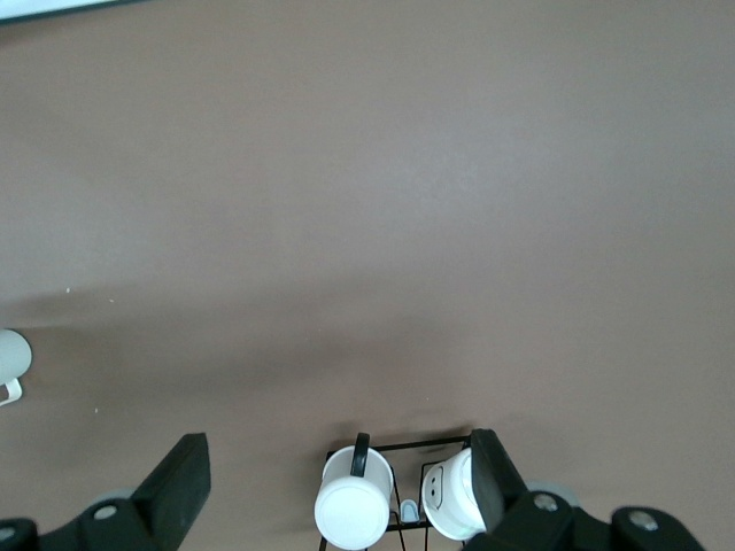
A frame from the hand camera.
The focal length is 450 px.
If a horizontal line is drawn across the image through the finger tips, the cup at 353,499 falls below it.
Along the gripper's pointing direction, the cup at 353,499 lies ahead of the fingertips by 31.4 cm.
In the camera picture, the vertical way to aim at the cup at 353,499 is down.
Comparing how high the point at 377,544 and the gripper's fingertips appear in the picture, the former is lower.
